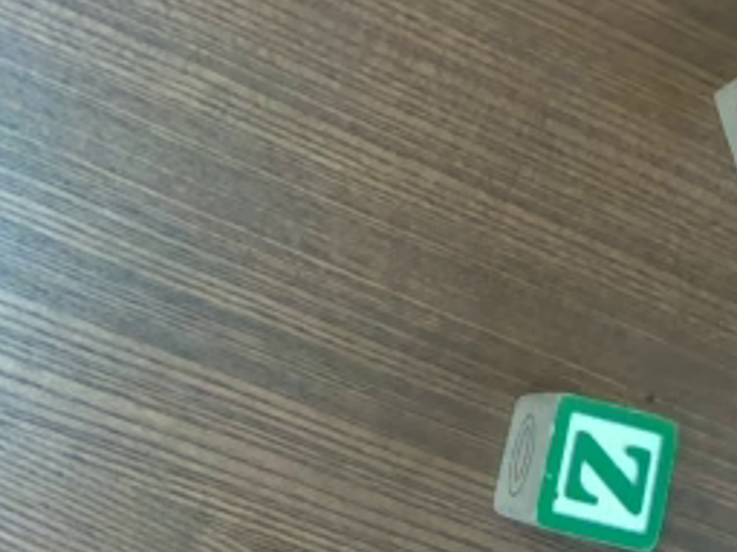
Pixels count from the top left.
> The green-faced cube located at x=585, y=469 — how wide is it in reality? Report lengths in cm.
3.8
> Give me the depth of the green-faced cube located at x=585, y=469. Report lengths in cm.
20.8
